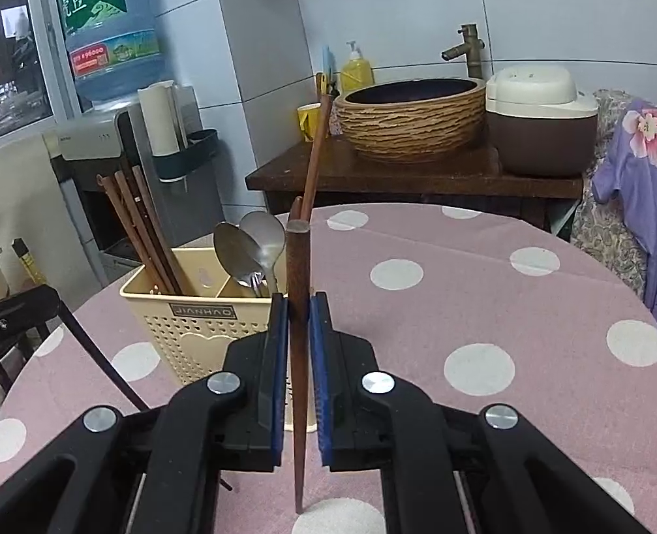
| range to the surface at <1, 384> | 49.0 centimeters |
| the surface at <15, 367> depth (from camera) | 53.6 centimeters |
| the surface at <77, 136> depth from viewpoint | 85.0 centimeters |
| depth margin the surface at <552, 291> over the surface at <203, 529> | 37.2 centimeters |
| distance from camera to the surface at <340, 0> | 104.0 centimeters |
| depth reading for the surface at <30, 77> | 86.7 centimeters |
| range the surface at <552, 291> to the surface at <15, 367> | 83.1 centimeters |
